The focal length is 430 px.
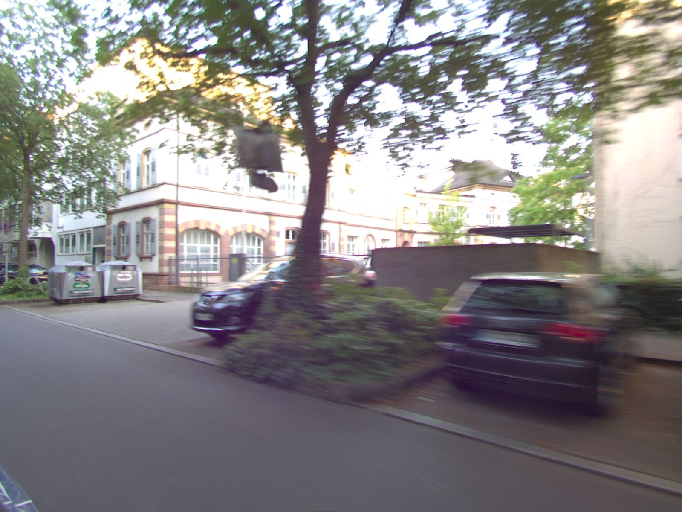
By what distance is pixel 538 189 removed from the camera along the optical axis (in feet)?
100

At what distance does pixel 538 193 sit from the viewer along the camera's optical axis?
30.2 meters

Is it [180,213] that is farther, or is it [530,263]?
[180,213]

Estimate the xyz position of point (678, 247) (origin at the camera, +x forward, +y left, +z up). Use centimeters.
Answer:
(1495, -1154, 28)

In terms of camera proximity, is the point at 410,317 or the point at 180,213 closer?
the point at 410,317

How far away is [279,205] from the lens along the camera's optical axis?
1057 inches

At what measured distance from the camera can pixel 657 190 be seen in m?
15.3

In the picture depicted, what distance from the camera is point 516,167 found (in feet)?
31.5

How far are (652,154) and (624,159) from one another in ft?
2.69

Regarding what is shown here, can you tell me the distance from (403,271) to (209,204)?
14368 millimetres

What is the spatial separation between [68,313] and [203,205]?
10004 millimetres

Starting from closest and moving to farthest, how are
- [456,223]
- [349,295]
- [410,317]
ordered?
[410,317] → [349,295] → [456,223]

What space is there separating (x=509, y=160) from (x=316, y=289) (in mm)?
6147

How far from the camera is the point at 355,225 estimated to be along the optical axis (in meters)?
33.7

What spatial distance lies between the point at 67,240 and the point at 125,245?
12254mm

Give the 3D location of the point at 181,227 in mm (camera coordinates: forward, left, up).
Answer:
(21621, 8218, 1427)

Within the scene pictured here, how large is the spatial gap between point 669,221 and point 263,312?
1529 cm

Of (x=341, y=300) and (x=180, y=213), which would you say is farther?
(x=180, y=213)

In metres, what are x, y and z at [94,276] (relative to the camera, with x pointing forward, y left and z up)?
(16.06, 9.48, -0.78)

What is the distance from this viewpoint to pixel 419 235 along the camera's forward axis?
4068 cm

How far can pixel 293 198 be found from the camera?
28.7 metres

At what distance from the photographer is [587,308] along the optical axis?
162 inches

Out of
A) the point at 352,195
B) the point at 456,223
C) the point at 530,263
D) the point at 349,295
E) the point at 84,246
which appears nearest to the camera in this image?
the point at 349,295
